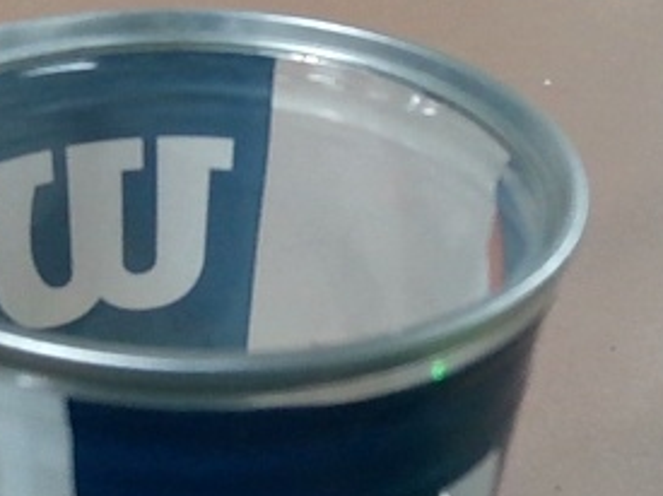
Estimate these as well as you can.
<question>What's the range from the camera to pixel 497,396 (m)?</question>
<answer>Around 0.09 meters.</answer>
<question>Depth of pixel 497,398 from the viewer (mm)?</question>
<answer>Around 91 millimeters.</answer>
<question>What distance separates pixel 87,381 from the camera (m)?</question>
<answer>Around 0.07 meters.</answer>
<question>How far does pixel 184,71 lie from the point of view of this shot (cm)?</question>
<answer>Around 14 centimeters.</answer>
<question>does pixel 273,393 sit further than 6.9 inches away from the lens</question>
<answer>No.</answer>
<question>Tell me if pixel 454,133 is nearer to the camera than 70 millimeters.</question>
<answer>No.</answer>
